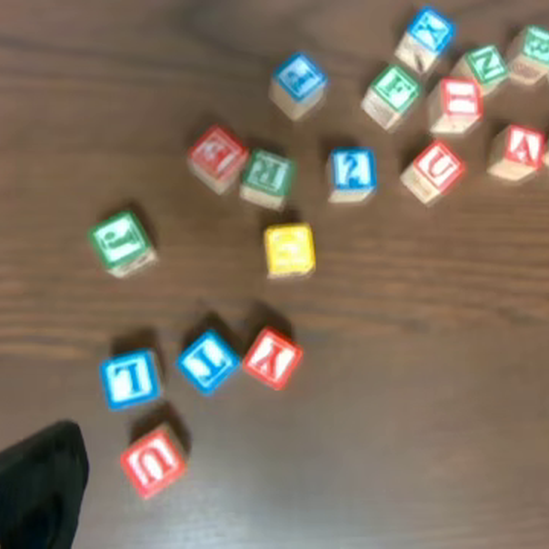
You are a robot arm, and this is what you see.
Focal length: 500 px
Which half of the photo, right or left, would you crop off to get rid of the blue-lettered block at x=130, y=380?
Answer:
left
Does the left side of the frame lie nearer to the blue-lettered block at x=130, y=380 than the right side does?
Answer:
yes
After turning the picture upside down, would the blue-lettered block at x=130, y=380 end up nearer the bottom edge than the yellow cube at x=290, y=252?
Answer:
no
